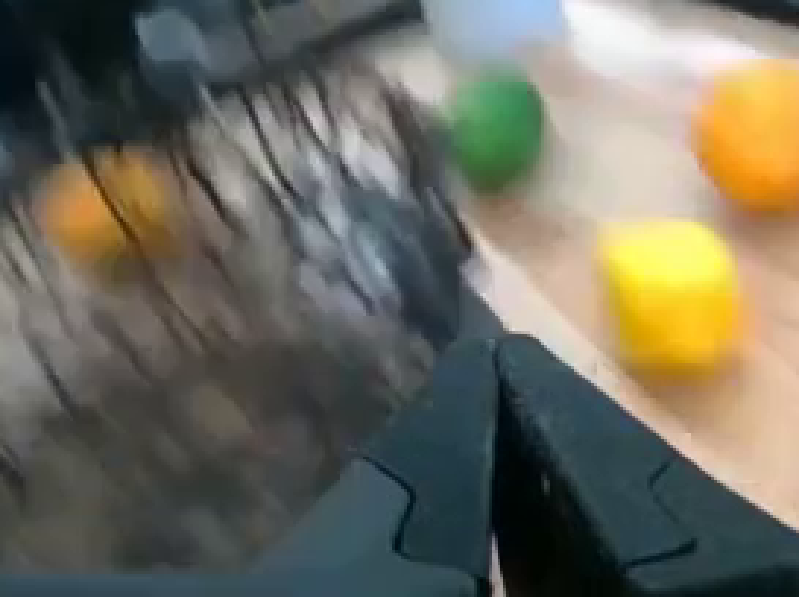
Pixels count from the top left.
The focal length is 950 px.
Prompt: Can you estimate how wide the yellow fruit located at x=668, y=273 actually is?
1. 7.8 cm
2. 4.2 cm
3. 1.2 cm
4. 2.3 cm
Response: 2

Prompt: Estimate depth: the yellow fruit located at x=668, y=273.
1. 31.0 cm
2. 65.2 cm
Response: 1

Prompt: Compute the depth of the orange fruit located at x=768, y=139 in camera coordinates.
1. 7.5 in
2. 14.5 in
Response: 2

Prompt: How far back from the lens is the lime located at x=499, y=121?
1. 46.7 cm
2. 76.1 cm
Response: 1

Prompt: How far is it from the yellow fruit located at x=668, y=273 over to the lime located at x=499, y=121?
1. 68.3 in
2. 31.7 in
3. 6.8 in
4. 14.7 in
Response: 3

